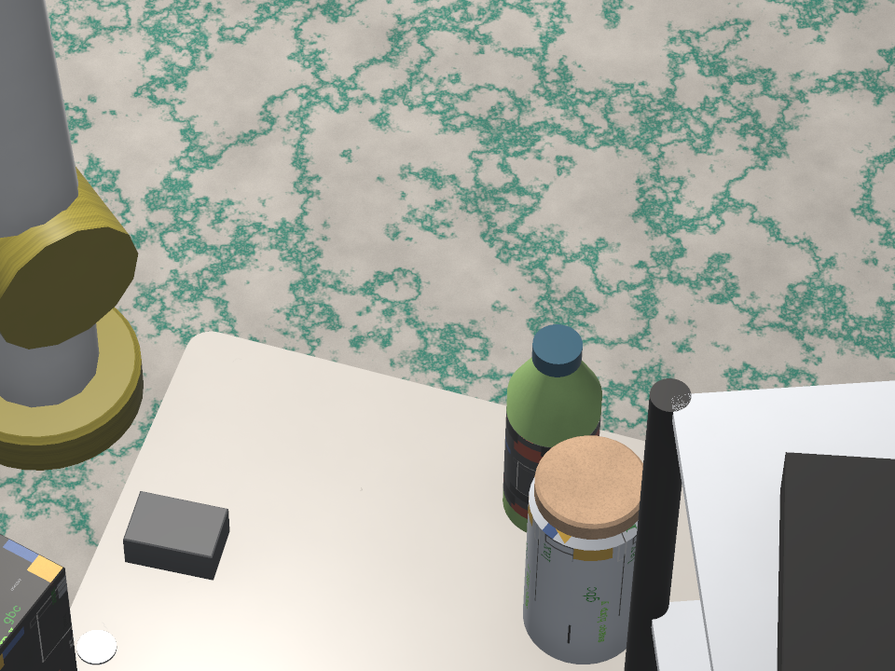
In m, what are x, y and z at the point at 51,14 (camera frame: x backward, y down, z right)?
(-2.628, -0.223, -0.275)

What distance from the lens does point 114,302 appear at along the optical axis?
230.8cm

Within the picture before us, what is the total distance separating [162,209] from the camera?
252.2 cm

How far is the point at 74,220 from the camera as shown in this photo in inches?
88.30

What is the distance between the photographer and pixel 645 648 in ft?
6.92

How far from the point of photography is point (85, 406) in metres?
2.38

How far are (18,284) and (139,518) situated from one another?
0.18 m

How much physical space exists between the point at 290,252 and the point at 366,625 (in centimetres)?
30.1

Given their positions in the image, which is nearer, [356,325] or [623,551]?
[623,551]

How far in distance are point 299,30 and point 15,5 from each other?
55.1 cm

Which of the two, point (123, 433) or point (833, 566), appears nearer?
point (833, 566)

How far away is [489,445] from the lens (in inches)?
94.66

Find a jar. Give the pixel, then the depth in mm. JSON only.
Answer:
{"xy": [582, 549], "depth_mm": 2200}

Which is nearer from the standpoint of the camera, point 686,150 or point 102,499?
point 102,499

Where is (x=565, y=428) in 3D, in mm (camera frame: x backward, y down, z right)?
(-2272, 56, 71)

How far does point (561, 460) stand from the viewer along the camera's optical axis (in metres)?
2.21

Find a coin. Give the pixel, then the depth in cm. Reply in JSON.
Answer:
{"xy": [96, 647], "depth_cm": 230.5}

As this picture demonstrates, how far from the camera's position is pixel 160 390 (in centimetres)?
243.0

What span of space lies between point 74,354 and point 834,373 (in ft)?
1.61
